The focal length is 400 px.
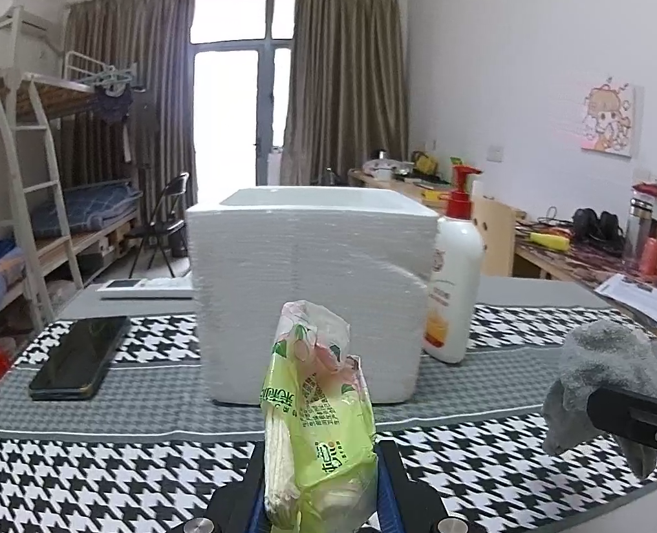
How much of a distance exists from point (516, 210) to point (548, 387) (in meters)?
1.720

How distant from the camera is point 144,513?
0.617ft

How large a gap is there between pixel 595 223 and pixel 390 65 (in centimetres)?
287.3

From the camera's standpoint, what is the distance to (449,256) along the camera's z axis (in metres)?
0.358

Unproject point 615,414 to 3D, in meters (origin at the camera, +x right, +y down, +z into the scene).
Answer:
(0.112, 0.050, 0.117)

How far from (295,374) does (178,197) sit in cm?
330.6

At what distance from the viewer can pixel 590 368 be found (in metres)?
0.131

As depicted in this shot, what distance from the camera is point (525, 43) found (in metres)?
1.664

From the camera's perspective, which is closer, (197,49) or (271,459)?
(271,459)

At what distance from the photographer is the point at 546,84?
155.8 centimetres

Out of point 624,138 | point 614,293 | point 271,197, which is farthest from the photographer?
point 624,138

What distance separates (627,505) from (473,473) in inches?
5.13

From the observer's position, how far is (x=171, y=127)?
331.4 centimetres

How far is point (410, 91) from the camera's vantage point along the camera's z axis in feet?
11.201

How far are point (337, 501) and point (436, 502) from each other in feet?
0.083

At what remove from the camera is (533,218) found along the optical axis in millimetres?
1756

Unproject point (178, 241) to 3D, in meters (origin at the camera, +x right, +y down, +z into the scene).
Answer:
(-1.251, -0.243, 3.207)

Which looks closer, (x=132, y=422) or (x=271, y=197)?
(x=132, y=422)

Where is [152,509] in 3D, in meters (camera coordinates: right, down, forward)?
(-0.110, 0.143, 0.193)

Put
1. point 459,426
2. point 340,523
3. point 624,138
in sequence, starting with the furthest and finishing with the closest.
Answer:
point 624,138 → point 459,426 → point 340,523

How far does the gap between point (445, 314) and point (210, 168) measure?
362.6cm

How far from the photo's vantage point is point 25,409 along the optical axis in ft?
0.879

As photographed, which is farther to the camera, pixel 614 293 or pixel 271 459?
pixel 614 293
